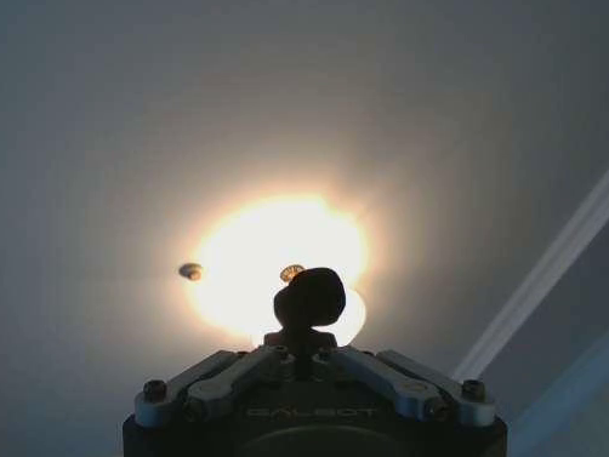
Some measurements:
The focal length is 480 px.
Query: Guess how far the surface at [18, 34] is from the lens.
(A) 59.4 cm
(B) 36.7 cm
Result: B
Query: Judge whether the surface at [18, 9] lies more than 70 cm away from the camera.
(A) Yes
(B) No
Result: B
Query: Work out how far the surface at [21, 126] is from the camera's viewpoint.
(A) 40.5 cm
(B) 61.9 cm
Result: A
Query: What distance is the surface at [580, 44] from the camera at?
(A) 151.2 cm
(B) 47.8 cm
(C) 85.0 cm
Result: B
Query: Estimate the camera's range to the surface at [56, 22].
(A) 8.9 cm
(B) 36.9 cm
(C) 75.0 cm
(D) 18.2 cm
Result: B
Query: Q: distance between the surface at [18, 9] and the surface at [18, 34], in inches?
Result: 0.8 in
